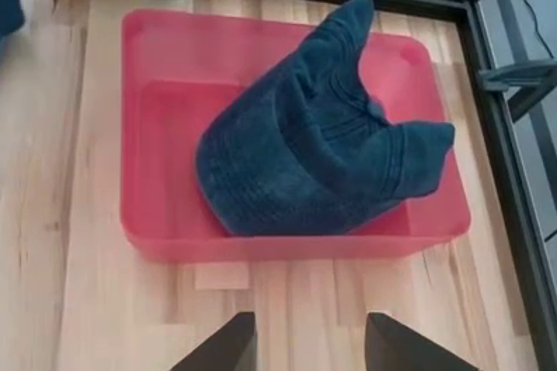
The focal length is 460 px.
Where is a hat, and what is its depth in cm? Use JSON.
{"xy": [309, 166], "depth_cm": 30.2}
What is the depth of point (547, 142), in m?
1.702
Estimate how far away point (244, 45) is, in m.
0.389
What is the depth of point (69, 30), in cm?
39.1
